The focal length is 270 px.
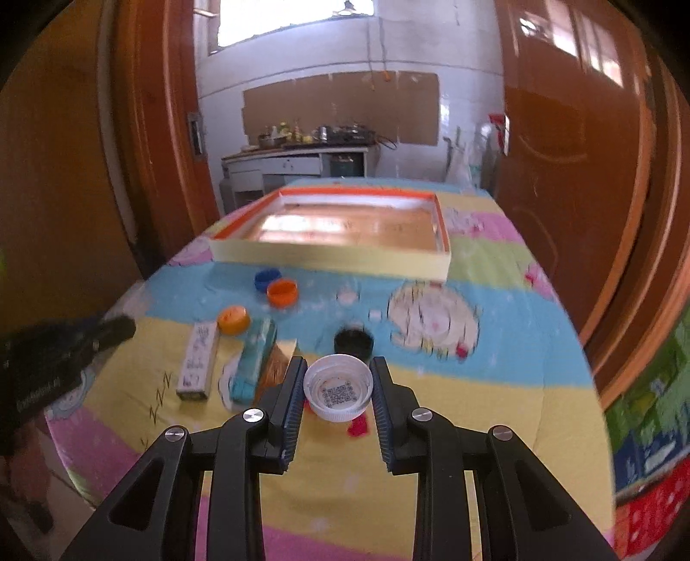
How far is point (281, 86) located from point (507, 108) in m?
1.961

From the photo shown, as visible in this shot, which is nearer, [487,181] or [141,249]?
[141,249]

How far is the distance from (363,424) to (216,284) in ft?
0.746

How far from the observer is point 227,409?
0.161 metres

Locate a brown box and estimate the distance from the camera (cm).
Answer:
[277, 366], 17.3 cm

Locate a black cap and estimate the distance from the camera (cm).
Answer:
(352,341), 19.7 cm

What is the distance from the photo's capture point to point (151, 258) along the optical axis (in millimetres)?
382

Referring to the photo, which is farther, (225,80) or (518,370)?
(225,80)

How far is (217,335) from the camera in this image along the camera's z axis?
21.5 cm

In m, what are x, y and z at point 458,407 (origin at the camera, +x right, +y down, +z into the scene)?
(0.079, 0.075, 0.155)

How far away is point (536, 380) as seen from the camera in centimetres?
15.9

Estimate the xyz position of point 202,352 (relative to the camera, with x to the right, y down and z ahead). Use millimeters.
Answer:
(-111, 46, 191)

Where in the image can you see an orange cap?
[283,291]

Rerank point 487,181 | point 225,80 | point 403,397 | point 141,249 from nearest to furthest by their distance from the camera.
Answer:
point 403,397 < point 141,249 < point 487,181 < point 225,80

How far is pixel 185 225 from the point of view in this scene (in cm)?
39.6

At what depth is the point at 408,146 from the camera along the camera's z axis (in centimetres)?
188.0

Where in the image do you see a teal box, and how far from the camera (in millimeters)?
(255, 360), 185 millimeters

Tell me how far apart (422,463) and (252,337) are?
0.570ft

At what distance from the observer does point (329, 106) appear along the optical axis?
6.061 feet

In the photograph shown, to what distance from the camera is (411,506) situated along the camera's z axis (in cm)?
10.6

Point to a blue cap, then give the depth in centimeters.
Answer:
[267,278], 27.7 centimeters

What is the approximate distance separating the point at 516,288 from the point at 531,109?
2.623 ft

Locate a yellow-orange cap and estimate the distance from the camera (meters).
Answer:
(233, 319), 0.221 meters
